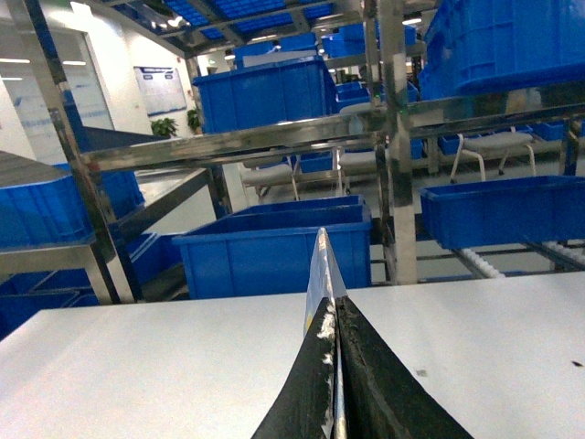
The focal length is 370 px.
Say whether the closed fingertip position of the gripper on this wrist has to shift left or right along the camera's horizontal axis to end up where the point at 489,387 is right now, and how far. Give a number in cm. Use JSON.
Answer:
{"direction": "right", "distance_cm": 24.5}

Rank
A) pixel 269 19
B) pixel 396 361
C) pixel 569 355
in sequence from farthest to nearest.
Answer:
pixel 269 19
pixel 569 355
pixel 396 361

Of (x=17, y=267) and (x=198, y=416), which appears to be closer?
(x=198, y=416)

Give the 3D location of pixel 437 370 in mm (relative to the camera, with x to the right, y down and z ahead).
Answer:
(199, 208, 529)

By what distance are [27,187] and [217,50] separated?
755mm

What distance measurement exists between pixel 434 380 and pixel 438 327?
117mm

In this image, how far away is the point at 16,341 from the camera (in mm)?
778

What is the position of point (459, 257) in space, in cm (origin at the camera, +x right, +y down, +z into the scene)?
(49.5, 9.4, 114.1)

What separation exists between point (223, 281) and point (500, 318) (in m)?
0.59

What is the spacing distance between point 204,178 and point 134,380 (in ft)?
3.22

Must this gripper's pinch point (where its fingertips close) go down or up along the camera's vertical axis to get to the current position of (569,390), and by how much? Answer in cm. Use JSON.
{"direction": "down", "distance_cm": 18.6}

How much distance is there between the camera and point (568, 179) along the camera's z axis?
118.4 centimetres

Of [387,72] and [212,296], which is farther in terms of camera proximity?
[212,296]

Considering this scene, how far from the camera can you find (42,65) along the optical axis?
69.2 cm

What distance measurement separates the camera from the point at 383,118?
645 mm

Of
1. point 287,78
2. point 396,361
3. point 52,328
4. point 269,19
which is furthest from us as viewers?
point 269,19

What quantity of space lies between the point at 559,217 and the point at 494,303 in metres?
0.63

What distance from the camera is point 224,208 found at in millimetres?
1558

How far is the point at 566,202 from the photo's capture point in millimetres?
1071

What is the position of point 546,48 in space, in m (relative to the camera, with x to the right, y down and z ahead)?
(0.383, -0.279, 0.569)

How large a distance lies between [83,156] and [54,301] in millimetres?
967

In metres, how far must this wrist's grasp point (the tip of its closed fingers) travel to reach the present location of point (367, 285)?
0.77

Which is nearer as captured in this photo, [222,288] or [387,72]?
[387,72]

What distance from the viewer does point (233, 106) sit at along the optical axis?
3.188 ft

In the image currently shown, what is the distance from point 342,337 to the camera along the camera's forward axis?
0.09 metres

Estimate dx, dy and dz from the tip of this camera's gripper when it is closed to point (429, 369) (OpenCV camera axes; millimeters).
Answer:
(180, 185, 435)

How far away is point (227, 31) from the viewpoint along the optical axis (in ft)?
3.83
